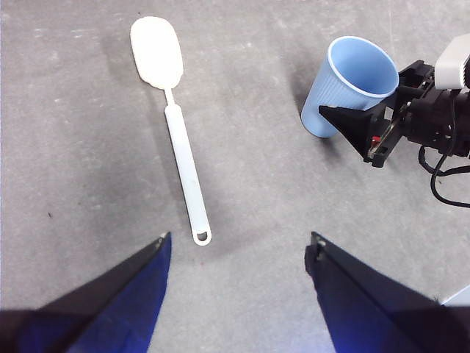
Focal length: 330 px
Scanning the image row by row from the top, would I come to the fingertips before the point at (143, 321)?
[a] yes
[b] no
[a]
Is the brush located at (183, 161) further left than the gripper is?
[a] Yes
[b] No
[a]
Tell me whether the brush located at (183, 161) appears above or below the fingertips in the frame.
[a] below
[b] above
[b]
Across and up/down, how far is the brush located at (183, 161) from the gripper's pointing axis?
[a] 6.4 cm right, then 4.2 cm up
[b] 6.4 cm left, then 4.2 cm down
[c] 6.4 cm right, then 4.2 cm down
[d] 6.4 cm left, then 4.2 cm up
[b]
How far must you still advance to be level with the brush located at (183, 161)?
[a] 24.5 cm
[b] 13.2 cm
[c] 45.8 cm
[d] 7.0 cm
[a]
